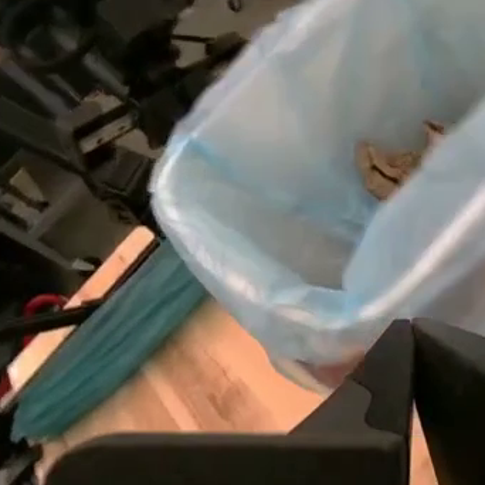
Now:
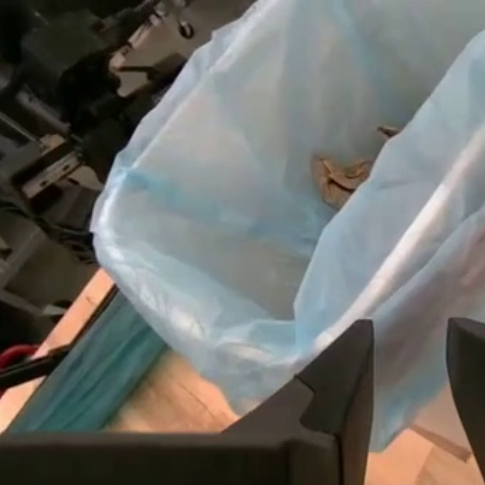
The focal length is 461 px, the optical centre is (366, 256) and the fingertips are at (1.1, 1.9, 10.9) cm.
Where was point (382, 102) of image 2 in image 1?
[430, 97]
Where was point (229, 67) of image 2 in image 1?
[291, 50]
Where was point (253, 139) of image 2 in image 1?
[306, 121]
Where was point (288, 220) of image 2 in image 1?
[330, 200]
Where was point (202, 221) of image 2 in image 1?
[251, 193]
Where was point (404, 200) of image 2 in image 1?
[453, 194]
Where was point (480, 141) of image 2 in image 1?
out of view
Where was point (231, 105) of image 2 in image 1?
[290, 87]
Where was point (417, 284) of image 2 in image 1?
[460, 273]
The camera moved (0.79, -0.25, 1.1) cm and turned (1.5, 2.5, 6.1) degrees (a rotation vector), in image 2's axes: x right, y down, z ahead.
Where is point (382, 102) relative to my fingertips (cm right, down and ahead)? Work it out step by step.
Match in image 1: (430, 97)
Lens distortion: small
Corrected for the turn = (430, 97) rotated by (-1.5, -2.5, -6.1) degrees = (393, 106)
Disparity in x = 393 - 382 = 11 px
Pixels from centre = 393 - 366 = 27 px
Depth = (focal length * move right - pixels from centre * move ahead) / disparity = (461 * 0.79 - 27 * 1.1) / 11 = (364.19 - 29.7) / 11 = 334.49 / 11 = 30.4 cm
Right of the camera = (x - centre x) * depth / focal length = (382 - 366) * 30.4 / 461 = 1.1 cm
Down from the camera = (y - centre y) * depth / focal length = (102 - 256) * 30.4 / 461 = -10.2 cm
From the fingertips = (right, down, depth) - fingertips = (1.1, -10.2, 30.4) - (1.1, 1.9, 10.9) = (0.0, -12.1, 19.5) cm
Is that point where the fingertips would close? no
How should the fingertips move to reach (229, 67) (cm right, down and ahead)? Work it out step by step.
Match in image 1: (291, 50)
Lens distortion: small
Corrected for the turn = (291, 50) rotated by (-1.5, -2.5, -6.1) degrees = (250, 73)
Disparity in x = 250 - 229 = 21 px
Pixels from centre = 250 - 366 = -116 px
Depth = (focal length * move right - pixels from centre * move ahead) / disparity = (461 * 0.79 - (-116) * 1.1) / 21 = (364.19 - (-127.6)) / 21 = 491.79 / 21 = 23.4 cm
Right of the camera: about -7.1 cm
Down from the camera: about -9.7 cm
From the fingertips = (right, down, depth) - fingertips = (-7.1, -9.7, 23.4) - (1.1, 1.9, 10.9) = (-8.2, -11.6, 12.5) cm
Is that point where the fingertips would close? no
